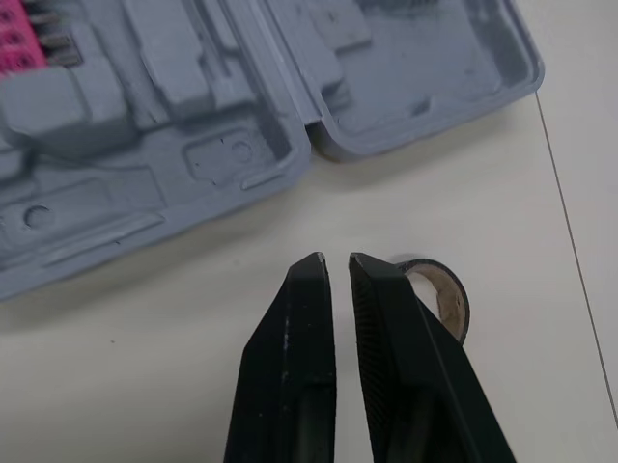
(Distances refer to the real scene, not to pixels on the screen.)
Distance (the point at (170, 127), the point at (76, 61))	0.03 m
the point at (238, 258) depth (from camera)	0.13 m
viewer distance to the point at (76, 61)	0.12 m
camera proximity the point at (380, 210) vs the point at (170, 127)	the point at (170, 127)
